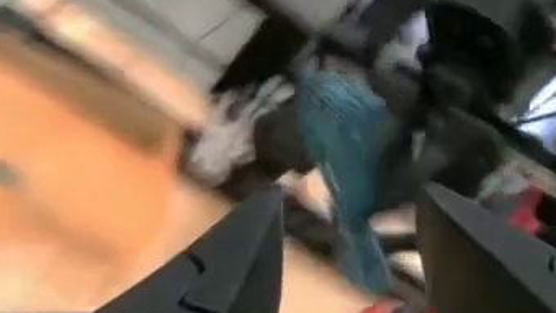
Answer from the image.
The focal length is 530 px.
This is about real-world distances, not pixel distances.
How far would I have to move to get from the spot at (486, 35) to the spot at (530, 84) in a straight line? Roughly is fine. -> Around 4 centimetres.
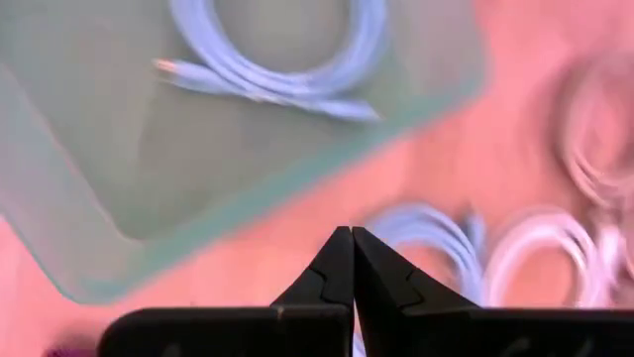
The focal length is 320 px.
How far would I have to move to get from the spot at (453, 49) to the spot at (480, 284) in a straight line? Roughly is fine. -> Around 19 centimetres.
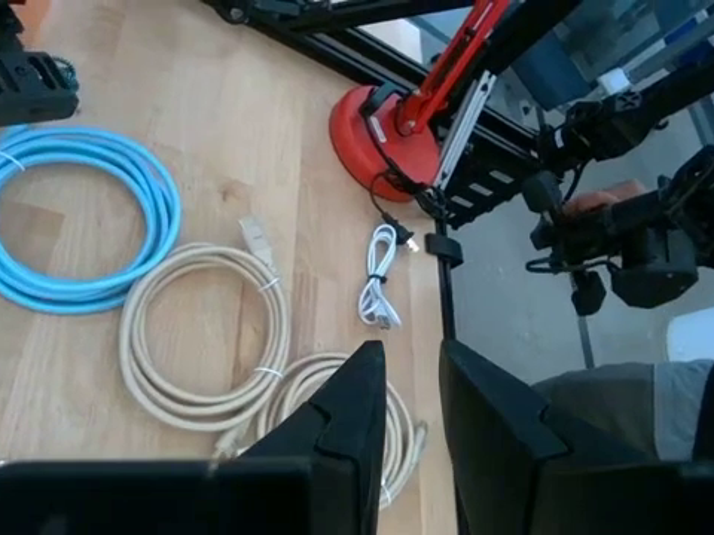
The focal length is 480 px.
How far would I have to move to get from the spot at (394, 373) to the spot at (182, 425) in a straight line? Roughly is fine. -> Around 21 centimetres.
